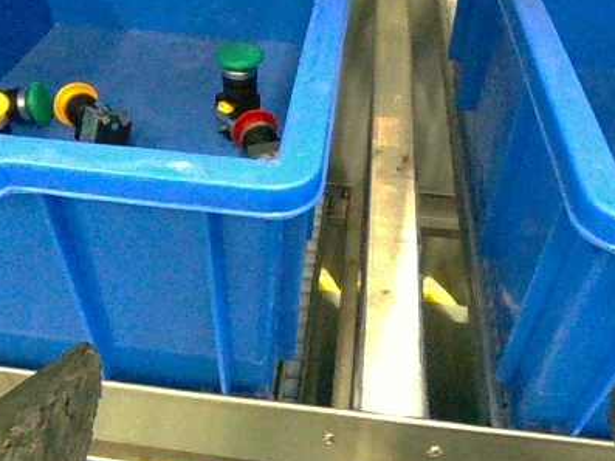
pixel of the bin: (x=110, y=175)
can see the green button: Yes
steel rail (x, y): (x=391, y=169)
